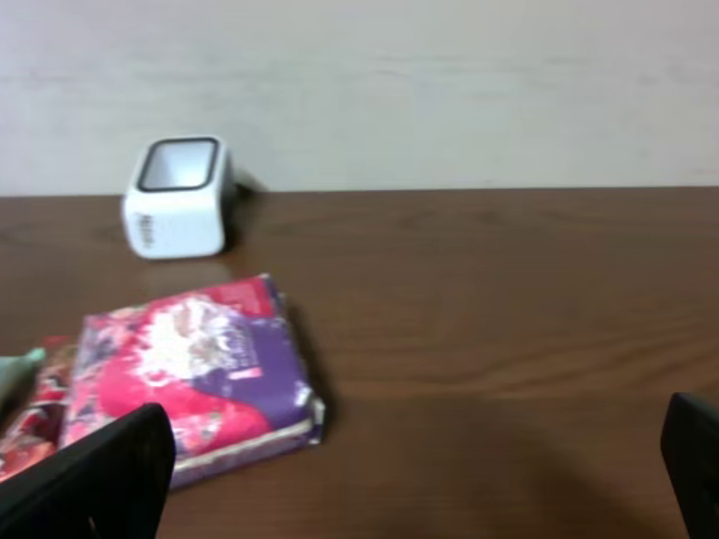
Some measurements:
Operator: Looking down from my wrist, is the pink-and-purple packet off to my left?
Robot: Yep
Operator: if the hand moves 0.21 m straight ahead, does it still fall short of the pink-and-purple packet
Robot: Nope
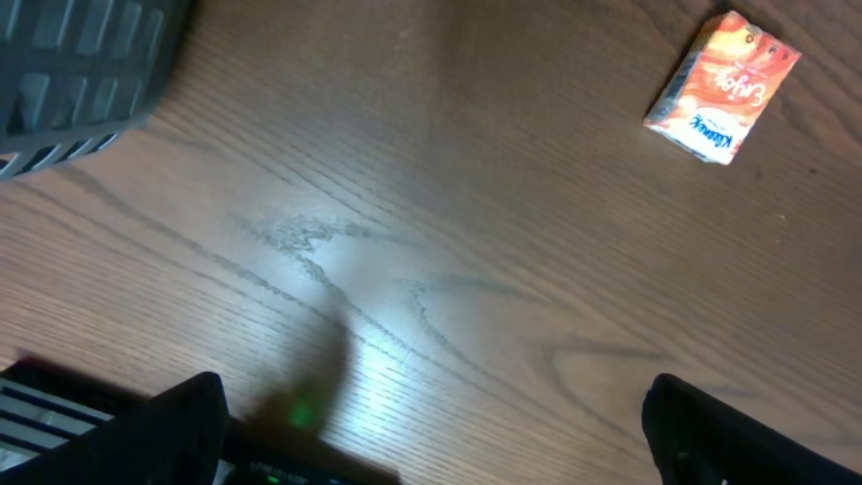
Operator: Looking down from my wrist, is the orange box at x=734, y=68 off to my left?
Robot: Nope
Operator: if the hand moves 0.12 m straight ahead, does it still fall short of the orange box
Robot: Yep
